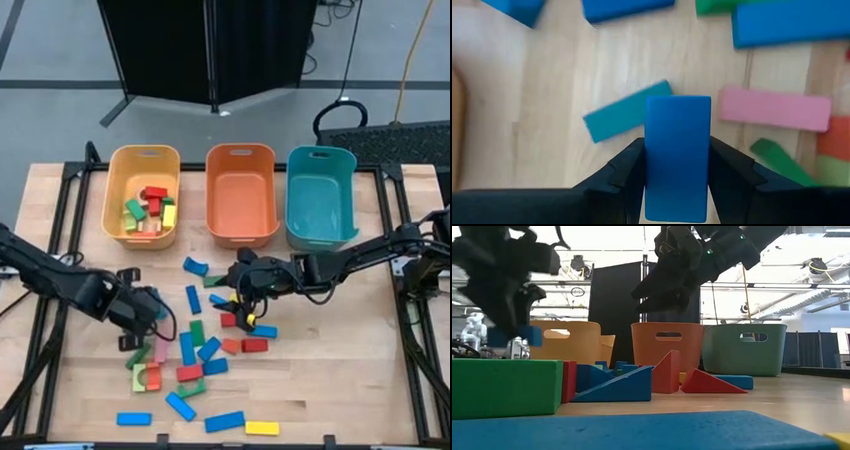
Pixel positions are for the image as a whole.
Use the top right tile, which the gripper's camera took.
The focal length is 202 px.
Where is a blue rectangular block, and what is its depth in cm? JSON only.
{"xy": [677, 143], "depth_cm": 9.0}
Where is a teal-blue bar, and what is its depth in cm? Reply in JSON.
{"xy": [626, 118], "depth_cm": 15.5}
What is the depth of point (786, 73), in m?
0.16
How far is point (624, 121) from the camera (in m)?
0.15
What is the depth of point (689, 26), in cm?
16.1
